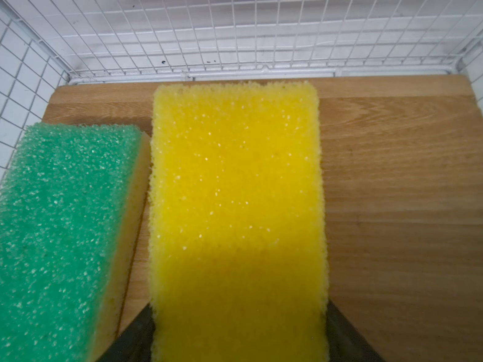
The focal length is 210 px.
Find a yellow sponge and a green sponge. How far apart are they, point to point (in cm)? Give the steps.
Yellow sponge: at (237, 247), depth ~ 7.4 cm
Green sponge: at (36, 301), depth ~ 9.1 cm
Gap across the image ~ 9.3 cm
Depth gap = 9.1 - 7.4 = 1.7 cm
Distance = sqrt(gap across the image**2 + depth gap**2) = sqrt(9.3**2 + 1.7**2) = 9.5 cm
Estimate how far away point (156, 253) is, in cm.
7.5
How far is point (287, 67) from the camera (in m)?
0.158
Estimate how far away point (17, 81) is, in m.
0.133
